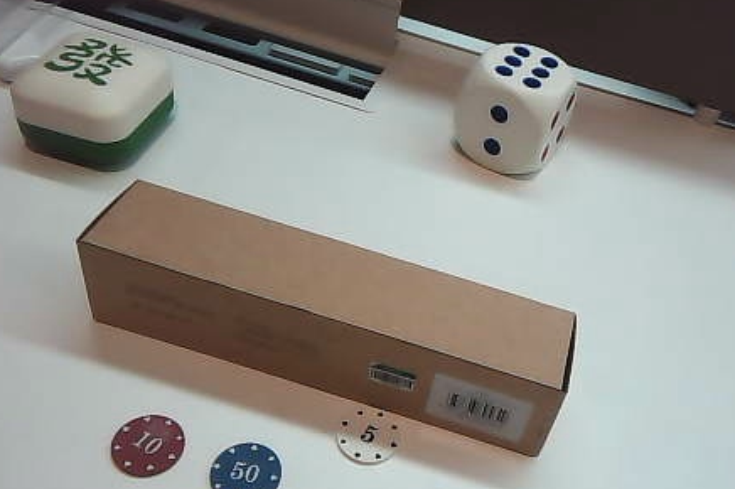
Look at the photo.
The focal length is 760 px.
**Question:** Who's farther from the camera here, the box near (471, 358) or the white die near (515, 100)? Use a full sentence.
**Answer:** Between the box near (471, 358) and the white die near (515, 100), the one lying at greater depth is the white die.

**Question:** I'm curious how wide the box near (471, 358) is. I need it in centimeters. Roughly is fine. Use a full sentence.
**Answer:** Side to side, the width of the box near (471, 358) is about 9 centimeters.

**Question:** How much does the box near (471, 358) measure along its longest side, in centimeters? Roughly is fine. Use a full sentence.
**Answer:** Taking its longest dimension, the box near (471, 358) measures about 29 centimeters.

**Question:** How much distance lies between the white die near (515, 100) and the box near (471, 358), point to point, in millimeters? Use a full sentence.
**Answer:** The vector from the white die near (515, 100) to the box near (471, 358) has a length of 268 millimeters.

